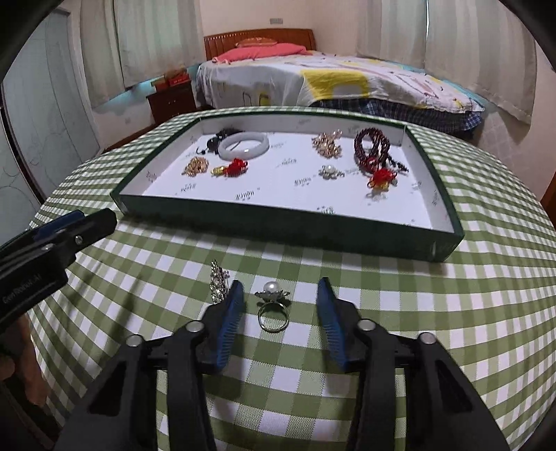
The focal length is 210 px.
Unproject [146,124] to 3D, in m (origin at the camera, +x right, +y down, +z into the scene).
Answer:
(-1.538, -1.253, 1.852)

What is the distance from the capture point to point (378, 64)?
3.326 feet

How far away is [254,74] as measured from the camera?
2.020 ft

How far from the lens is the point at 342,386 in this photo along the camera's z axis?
0.303 ft

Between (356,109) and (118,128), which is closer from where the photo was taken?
(356,109)

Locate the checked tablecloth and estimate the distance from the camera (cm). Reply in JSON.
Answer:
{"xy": [452, 312], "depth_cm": 10.9}

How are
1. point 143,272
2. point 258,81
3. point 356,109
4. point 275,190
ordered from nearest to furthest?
point 143,272
point 275,190
point 356,109
point 258,81

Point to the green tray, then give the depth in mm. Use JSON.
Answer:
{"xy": [278, 222], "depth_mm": 145}

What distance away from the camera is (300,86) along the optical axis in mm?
434

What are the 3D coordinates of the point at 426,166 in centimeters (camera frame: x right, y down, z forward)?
(15.6, -7.1, 18.1)

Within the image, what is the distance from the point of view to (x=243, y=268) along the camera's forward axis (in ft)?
0.493

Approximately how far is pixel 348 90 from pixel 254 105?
38.0 centimetres

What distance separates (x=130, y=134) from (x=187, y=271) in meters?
2.646

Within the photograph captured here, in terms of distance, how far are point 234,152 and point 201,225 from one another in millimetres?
117

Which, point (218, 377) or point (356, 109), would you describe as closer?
point (218, 377)

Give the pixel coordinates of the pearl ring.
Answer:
(273, 307)

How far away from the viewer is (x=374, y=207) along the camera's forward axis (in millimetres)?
179

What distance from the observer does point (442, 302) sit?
0.115 m

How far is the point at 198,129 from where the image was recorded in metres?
0.311

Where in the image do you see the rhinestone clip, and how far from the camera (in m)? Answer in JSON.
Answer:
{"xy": [217, 281], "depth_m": 0.139}
